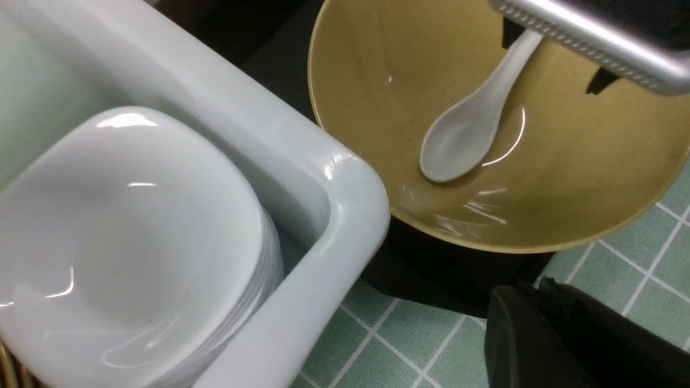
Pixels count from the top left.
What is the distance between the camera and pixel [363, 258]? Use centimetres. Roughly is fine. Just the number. 19
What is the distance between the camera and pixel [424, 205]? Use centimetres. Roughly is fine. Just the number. 31
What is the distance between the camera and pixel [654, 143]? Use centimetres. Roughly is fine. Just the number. 27
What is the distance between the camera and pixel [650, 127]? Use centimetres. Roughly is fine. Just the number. 28
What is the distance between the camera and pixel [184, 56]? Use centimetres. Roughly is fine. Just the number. 22
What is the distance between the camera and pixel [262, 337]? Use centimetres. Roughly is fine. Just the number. 18
